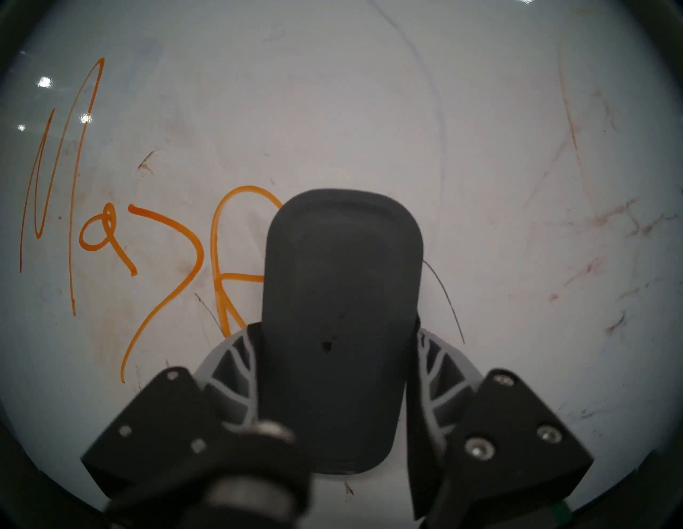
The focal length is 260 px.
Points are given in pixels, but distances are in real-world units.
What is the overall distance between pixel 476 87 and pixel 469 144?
2.7 cm

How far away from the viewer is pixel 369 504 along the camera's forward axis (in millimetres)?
136

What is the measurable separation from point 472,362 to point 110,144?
21.3cm

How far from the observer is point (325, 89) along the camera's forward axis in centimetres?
10.7

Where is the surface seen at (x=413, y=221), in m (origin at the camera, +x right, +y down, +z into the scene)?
(0.029, -0.015, 0.099)

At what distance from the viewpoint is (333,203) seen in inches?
3.79

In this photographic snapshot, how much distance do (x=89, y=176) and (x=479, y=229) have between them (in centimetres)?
19.7

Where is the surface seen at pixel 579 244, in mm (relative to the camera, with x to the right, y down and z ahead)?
(123, -8, 113)

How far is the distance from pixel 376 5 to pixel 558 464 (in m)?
0.175

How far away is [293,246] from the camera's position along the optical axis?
9.7 centimetres

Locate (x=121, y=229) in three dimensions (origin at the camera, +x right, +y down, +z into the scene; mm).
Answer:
(-108, -15, 116)

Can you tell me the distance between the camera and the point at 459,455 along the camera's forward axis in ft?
0.158

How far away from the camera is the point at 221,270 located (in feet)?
0.388

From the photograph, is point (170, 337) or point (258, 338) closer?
point (258, 338)

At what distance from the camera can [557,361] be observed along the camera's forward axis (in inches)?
4.79

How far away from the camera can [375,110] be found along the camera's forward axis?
10.8 centimetres

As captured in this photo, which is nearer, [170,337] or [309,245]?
[309,245]

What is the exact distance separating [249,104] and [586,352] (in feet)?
0.717

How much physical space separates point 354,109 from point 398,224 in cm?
5.5

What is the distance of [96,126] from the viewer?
10.9cm
